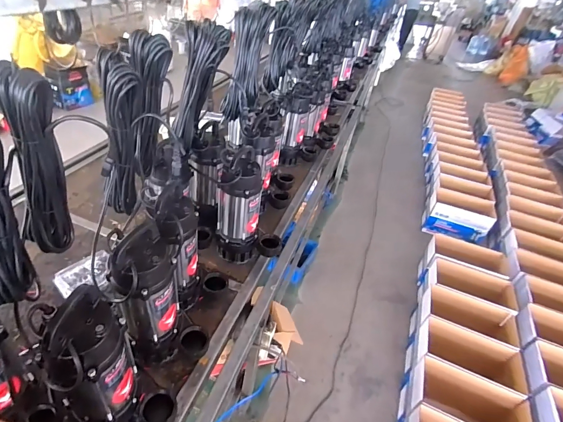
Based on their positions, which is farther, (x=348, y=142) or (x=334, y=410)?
(x=348, y=142)

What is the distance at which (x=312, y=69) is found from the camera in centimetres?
192.2

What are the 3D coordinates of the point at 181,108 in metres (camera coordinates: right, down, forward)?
(-0.288, -0.294, 0.916)

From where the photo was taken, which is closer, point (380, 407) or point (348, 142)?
point (380, 407)

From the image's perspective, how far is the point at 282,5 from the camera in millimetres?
1338

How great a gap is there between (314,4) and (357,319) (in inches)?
68.08

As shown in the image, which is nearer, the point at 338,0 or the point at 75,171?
the point at 75,171

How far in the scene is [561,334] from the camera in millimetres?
2129

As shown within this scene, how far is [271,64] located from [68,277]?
45.98 inches

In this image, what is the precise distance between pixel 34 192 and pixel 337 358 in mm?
1649

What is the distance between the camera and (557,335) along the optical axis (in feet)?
7.085

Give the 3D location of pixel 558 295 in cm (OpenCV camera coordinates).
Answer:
(171.7, 53.0, 227.8)

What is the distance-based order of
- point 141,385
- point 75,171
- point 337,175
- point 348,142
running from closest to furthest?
point 141,385 → point 75,171 → point 348,142 → point 337,175

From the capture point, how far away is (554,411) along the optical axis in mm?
1509

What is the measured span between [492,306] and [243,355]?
1.559m

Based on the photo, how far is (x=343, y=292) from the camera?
2.109m

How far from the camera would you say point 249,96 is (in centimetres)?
130.4

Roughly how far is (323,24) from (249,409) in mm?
2103

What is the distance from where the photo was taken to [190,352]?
76.0 centimetres

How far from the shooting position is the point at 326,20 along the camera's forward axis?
2025 mm

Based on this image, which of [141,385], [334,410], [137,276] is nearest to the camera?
[137,276]

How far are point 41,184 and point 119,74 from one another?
0.246 m

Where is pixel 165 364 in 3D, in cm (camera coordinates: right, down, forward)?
(-28.8, 38.0, 78.8)
